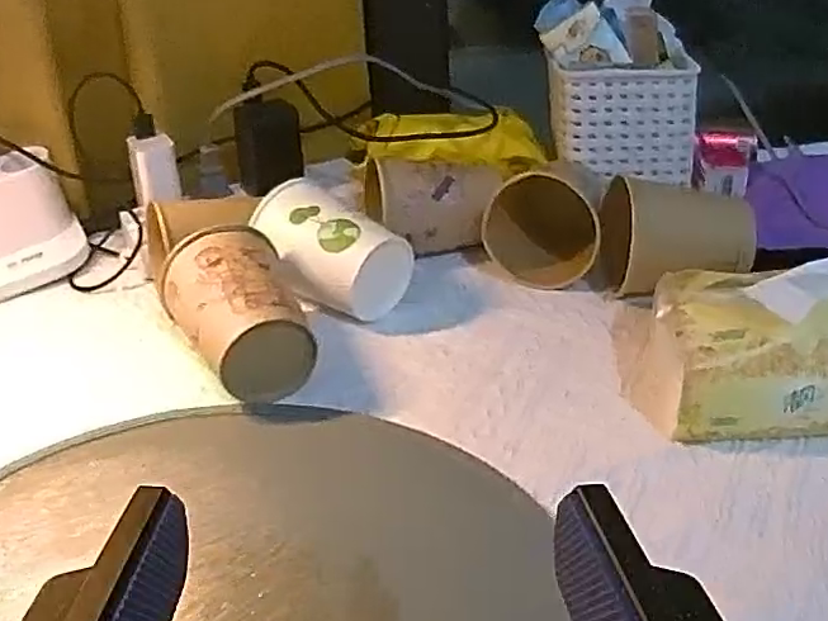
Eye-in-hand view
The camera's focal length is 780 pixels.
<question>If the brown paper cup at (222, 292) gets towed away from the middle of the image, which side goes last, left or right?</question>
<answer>right</answer>
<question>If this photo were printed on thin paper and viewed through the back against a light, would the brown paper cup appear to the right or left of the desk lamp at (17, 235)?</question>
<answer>left</answer>
